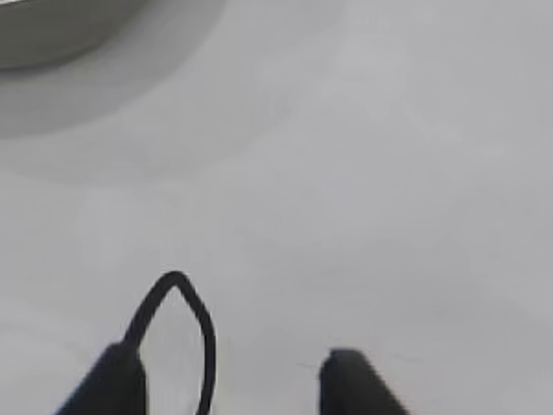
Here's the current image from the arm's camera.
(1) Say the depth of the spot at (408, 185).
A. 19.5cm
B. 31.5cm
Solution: B
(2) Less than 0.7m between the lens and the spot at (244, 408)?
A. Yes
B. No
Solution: A
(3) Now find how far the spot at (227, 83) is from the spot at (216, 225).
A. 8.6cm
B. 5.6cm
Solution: B
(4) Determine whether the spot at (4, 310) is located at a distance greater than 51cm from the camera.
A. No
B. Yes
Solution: A
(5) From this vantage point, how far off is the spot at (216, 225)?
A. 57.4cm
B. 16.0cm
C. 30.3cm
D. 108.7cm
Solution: C
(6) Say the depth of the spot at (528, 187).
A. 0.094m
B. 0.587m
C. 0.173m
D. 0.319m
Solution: D
